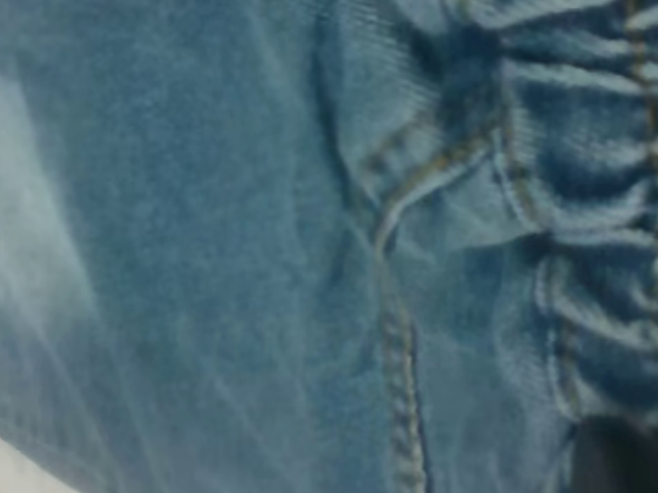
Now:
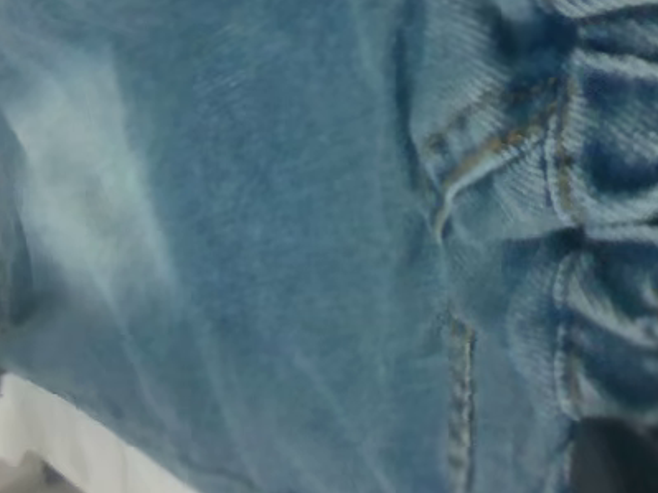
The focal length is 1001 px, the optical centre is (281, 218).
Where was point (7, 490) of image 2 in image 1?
out of view
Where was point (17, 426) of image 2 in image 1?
out of view
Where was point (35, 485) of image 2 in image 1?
out of view
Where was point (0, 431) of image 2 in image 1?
out of view
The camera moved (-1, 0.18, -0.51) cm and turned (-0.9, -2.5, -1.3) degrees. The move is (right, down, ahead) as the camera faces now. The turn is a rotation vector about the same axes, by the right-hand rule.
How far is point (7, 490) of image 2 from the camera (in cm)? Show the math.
Same point in image 1: out of view, so can't triangulate
Estimated depth ≈ 320.9 cm
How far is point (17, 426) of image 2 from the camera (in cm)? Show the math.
Same point in image 1: out of view, so can't triangulate
Estimated depth ≈ 57.0 cm
